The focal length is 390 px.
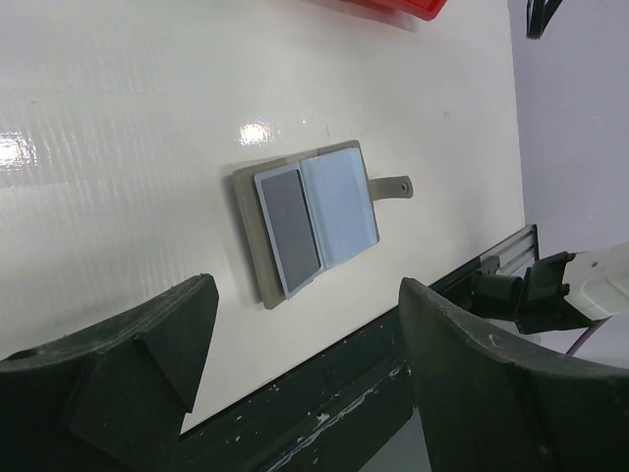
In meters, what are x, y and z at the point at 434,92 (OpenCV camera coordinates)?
(0.146, -0.184, 0.480)

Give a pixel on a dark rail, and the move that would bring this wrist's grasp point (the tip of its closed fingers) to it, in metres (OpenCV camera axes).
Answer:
[324,393], offset (0.010, 0.122, 0.195)

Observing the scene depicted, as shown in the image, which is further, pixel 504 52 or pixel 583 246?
pixel 583 246

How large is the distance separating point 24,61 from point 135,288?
0.129 m

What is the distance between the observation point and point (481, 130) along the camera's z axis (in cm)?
57.8

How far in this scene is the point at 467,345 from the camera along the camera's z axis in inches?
3.15

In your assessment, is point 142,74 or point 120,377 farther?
point 142,74

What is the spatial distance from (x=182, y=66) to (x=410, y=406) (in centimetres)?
41.3

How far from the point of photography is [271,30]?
0.298m

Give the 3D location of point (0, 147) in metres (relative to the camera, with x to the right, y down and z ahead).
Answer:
(-0.153, -0.044, 0.183)

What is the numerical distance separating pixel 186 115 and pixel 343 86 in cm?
16.6

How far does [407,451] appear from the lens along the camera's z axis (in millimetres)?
439

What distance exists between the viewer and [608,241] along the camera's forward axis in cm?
68.2

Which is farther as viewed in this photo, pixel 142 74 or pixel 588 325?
pixel 588 325

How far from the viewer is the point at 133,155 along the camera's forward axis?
8.91 inches

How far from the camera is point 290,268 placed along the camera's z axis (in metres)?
0.291

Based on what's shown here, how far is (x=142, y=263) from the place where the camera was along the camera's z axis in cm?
23.0

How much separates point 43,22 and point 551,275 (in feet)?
1.681
